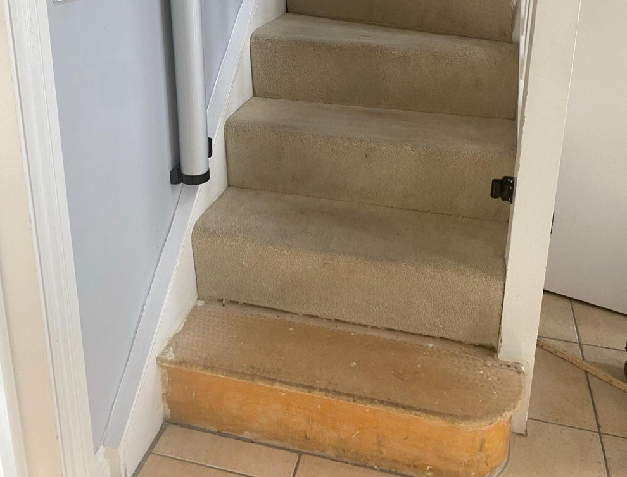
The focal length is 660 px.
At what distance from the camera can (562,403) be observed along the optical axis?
1.66 metres

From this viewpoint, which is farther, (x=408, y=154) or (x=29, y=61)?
(x=408, y=154)

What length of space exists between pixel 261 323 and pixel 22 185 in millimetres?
709

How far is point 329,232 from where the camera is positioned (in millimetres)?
1607

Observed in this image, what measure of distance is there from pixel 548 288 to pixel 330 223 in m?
0.98

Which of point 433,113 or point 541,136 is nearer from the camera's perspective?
point 541,136

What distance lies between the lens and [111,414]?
133 centimetres

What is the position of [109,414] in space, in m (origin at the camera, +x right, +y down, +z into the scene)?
(-0.41, 0.35, 1.32)

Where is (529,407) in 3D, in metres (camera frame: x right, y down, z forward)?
(0.53, 0.42, 1.63)

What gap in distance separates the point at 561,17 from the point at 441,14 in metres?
0.86

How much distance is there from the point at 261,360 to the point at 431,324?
15.7 inches

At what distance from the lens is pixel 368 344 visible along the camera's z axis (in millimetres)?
1515

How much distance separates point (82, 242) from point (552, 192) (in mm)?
916

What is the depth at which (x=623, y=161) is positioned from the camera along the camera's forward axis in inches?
77.9

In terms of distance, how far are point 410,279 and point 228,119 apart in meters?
0.65

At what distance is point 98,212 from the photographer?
120 cm

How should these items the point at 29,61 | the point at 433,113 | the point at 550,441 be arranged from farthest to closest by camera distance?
the point at 433,113
the point at 550,441
the point at 29,61

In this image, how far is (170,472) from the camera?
1418mm

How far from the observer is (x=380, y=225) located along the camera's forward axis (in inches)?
64.9

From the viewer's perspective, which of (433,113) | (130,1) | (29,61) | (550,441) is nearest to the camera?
(29,61)

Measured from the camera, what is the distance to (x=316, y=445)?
146 cm

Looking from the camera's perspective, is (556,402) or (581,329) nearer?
(556,402)

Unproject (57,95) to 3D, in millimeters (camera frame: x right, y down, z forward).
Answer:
(-398, -223, 1031)
